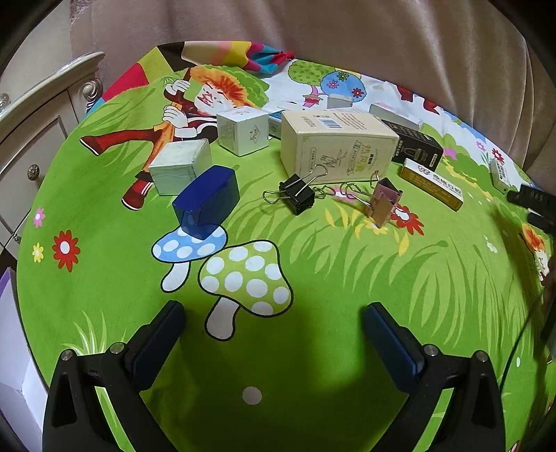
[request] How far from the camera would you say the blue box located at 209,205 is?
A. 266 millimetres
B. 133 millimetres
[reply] B.
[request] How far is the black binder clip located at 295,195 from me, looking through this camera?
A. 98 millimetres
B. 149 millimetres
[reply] B.
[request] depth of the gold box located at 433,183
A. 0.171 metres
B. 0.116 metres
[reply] A.
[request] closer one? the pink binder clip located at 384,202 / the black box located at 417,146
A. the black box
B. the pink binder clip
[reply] B.
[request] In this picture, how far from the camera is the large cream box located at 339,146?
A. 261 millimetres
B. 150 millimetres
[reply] B.
